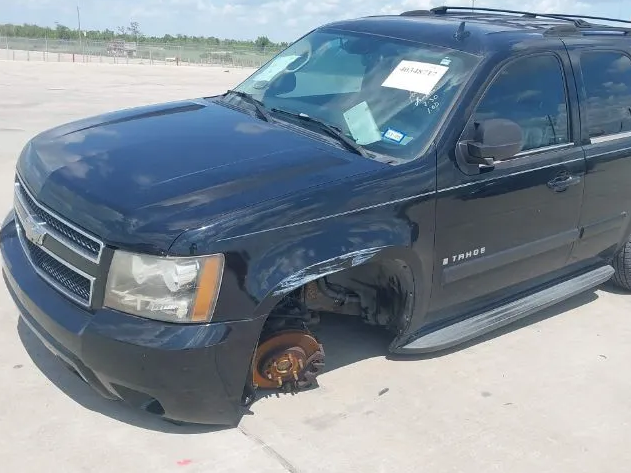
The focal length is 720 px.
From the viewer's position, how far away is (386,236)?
3430 mm

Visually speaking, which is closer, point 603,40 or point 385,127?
point 385,127

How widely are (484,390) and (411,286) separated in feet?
2.51

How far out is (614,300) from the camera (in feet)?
17.6

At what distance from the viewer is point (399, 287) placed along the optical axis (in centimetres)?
369

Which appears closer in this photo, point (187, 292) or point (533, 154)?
point (187, 292)

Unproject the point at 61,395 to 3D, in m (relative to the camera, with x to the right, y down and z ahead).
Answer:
(-1.26, 0.79, 3.67)

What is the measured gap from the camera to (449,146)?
3.68m

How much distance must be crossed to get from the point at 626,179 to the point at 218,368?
3.22 metres

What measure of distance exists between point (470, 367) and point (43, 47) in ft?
172

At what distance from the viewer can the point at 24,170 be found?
12.8ft

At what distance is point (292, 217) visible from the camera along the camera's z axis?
10.2ft

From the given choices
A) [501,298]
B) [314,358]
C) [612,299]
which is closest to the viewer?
[314,358]

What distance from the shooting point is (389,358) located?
4192 mm

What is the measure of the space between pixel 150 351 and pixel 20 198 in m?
1.47

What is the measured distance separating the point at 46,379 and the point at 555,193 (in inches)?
120

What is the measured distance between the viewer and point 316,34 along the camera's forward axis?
495 centimetres

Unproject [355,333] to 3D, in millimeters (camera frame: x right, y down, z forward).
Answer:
(252, 606, 4482)

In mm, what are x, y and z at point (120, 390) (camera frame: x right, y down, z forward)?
(-833, 659, 3132)

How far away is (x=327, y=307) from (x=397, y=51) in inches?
62.0

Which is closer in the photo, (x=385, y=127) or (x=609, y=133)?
(x=385, y=127)

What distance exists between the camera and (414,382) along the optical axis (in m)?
3.95

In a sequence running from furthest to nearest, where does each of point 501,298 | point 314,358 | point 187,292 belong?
point 501,298
point 314,358
point 187,292
